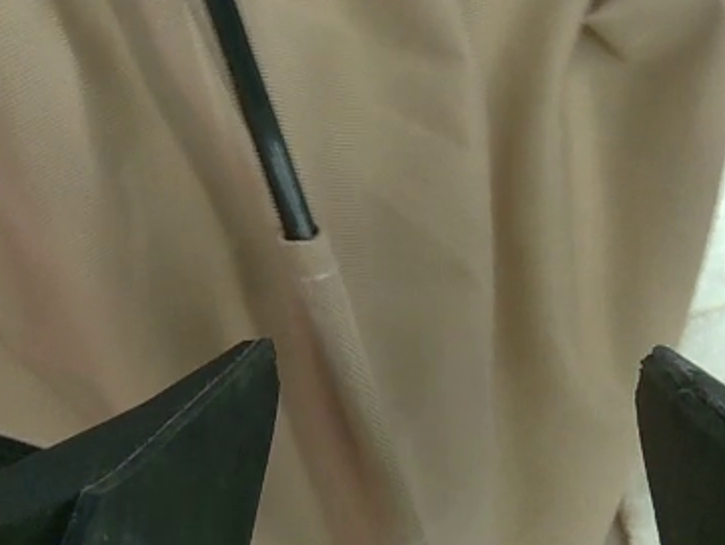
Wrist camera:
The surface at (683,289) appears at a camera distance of 24 centimeters.
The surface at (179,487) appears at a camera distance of 10 centimeters.
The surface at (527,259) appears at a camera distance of 22 centimeters.
